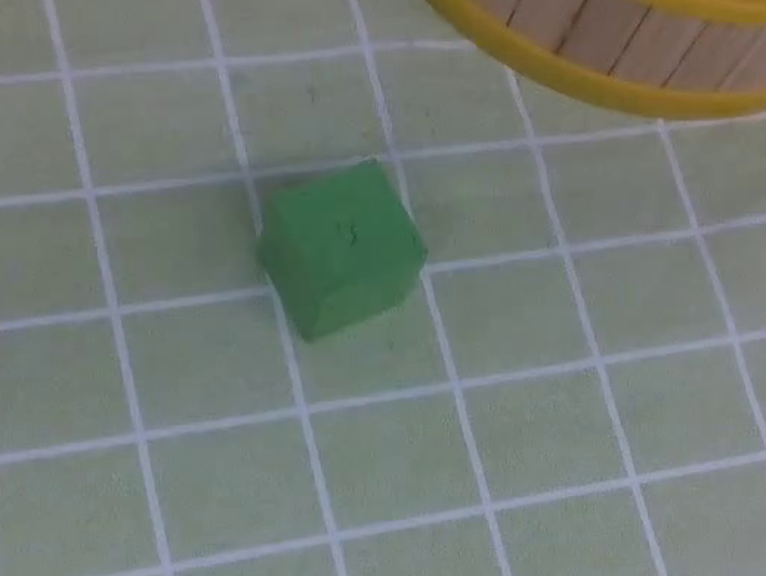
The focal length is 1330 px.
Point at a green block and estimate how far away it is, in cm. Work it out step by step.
Position in the image: (340, 246)
Edges: (272, 282), (407, 214)
Size in the image = sqrt((407 - 272)^2 + (282 - 214)^2) = 151 px
Physical size: about 4.4 cm
Depth = focal length * physical size / size in the image = 1330 * 4.4 / 151 = 38.8 cm
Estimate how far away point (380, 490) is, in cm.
39.0
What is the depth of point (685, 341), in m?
0.430
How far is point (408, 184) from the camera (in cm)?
42.6
